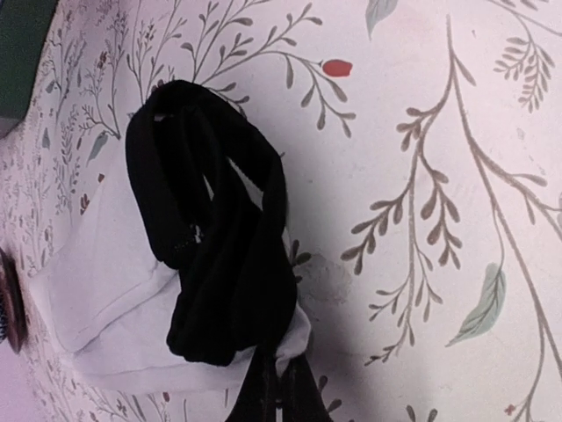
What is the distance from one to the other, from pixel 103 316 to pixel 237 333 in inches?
3.84

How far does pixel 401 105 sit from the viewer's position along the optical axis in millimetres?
84

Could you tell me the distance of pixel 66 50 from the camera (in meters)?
0.21

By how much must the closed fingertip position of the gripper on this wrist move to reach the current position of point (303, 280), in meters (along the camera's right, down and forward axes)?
(0.008, -0.027, 0.005)

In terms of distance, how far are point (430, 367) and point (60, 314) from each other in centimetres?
20.5

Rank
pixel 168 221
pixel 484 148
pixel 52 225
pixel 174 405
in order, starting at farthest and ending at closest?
pixel 52 225, pixel 174 405, pixel 168 221, pixel 484 148

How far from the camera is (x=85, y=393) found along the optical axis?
0.19 m

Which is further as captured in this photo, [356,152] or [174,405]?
[174,405]

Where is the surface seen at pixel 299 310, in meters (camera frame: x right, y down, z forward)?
(0.007, 0.034, 0.094)

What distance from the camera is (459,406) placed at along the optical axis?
71mm

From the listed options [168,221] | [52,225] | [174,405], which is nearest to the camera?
[168,221]

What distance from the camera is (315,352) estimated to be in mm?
96

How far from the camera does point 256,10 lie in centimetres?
10.9

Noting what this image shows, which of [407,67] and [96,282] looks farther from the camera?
[96,282]

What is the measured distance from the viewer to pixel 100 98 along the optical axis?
167mm

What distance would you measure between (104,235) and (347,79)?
0.13 metres

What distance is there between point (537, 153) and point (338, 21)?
3.15 inches

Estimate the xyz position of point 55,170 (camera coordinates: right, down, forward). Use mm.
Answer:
(-187, -30, 202)

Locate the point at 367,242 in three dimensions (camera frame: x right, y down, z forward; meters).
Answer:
(0.027, 0.011, 0.089)

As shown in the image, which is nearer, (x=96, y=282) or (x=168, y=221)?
(x=168, y=221)

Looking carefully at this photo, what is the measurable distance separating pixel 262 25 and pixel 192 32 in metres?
0.04

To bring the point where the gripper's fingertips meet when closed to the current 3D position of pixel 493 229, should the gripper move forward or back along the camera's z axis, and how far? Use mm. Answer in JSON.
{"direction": "back", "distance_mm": 23}

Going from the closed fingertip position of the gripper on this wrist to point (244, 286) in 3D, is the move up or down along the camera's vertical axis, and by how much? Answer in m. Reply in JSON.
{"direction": "up", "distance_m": 0.030}

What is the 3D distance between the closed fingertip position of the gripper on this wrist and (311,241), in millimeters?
42

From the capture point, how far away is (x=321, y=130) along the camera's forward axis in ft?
0.32

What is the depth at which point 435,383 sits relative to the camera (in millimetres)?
76

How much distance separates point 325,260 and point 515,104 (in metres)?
0.08
